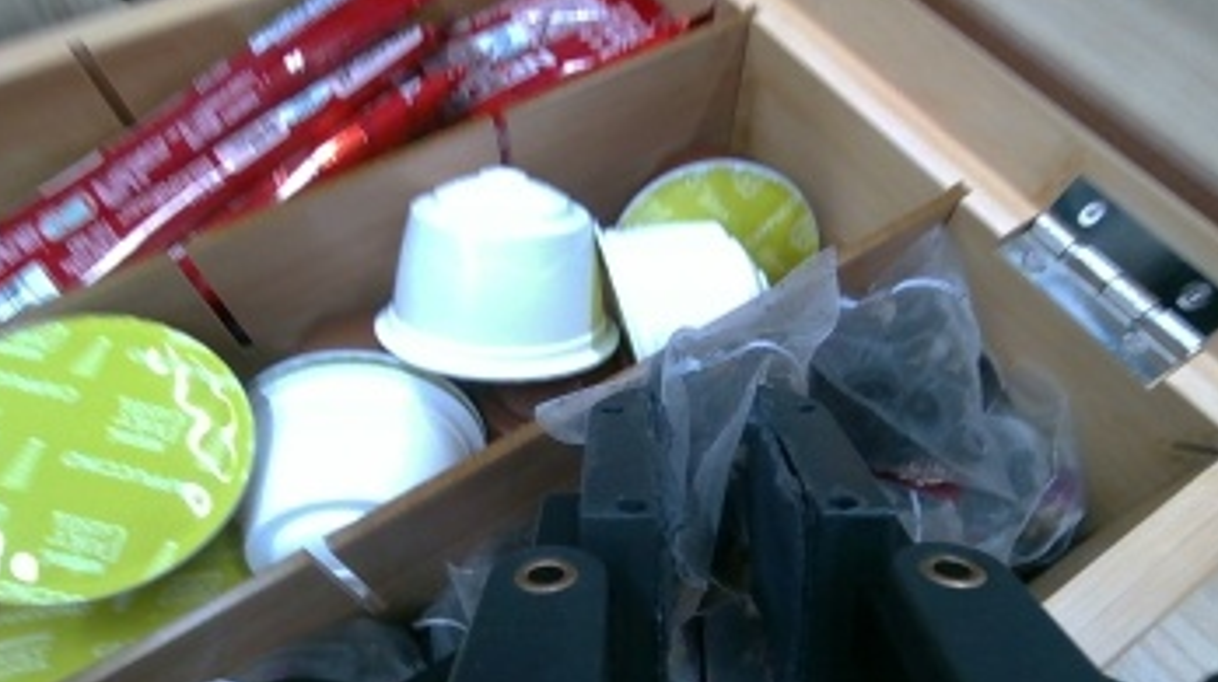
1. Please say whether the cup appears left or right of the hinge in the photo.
left
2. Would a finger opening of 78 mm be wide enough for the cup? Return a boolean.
True
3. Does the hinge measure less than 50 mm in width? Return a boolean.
True
